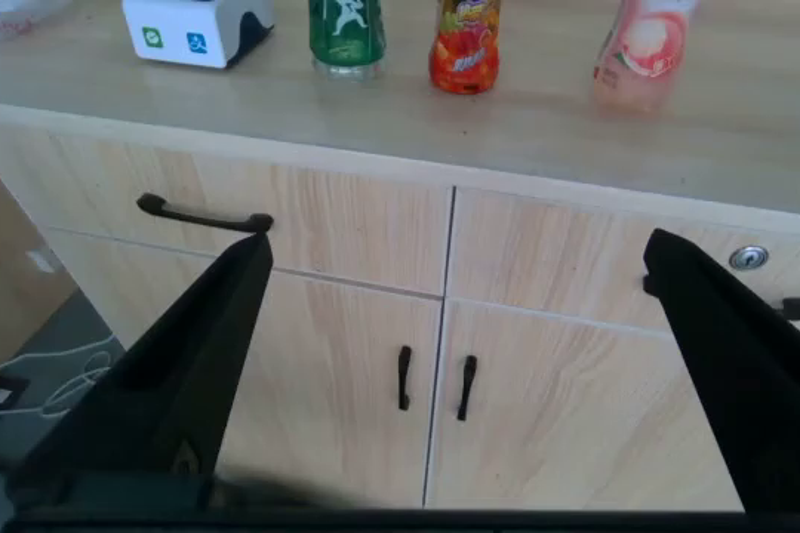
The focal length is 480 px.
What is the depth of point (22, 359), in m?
1.354
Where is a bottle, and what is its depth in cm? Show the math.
Location: (465, 57)
Endpoints: (433, 46), (497, 47)
Size in the image = sqrt((497 - 433)**2 + (47 - 46)**2) = 64 px
Actual size ~ 5.1 cm
Distance from the camera = focal length * actual size / size in the image = 480 * 5.1 / 64 = 38.2 cm
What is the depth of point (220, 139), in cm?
37.4
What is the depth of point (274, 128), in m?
0.379
